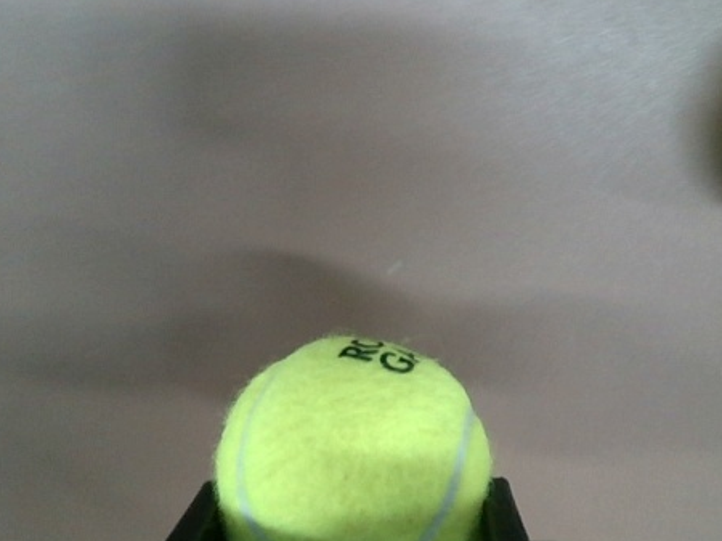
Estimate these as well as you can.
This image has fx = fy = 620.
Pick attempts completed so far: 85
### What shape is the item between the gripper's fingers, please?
Round, like a sphere

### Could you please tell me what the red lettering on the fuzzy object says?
The lettering is actually black rather than red, and only parts of it are visible, such as "RO" and "GA".

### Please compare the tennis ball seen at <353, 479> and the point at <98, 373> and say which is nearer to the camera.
tennis ball seen at <353, 479>

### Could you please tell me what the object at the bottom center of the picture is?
It is a tennis ball.

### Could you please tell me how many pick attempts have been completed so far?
So far, 85 pick attempts have been completed.

